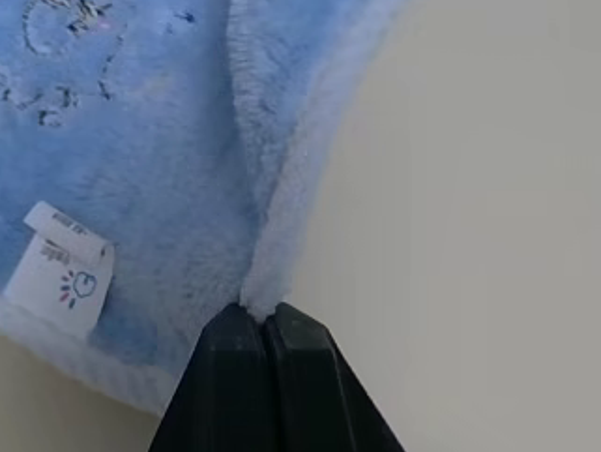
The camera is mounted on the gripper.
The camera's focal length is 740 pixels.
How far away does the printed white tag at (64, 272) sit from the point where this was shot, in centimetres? Somewhere near 14.5 centimetres.
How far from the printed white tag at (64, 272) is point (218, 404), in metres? My estimate is 0.072 metres.
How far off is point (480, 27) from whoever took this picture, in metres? Depth: 0.196 metres.
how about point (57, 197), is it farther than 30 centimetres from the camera No.
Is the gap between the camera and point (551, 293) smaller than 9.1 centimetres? No.
